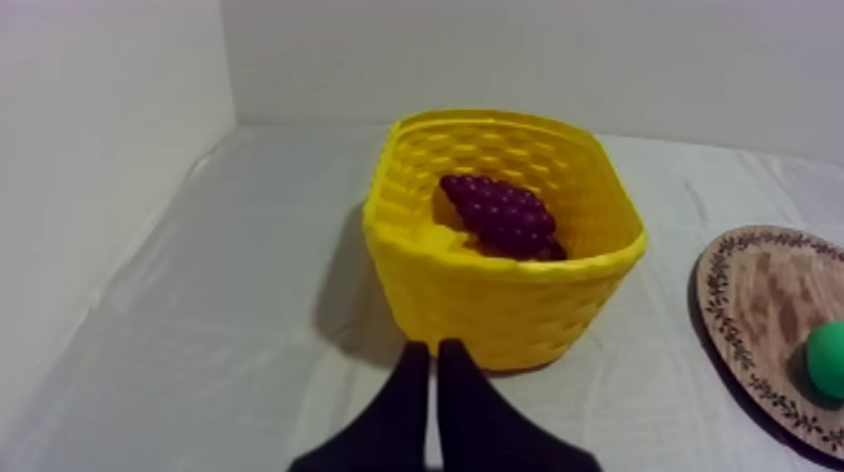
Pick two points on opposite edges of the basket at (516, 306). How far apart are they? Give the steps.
Real span ~ 17.1 cm
Edges: (368, 195), (622, 277)
Span in pixels = sqrt((622 - 368)**2 + (277 - 195)**2) = 267 px
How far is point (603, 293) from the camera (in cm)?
28.1
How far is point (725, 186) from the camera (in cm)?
53.6
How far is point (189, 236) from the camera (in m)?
0.487
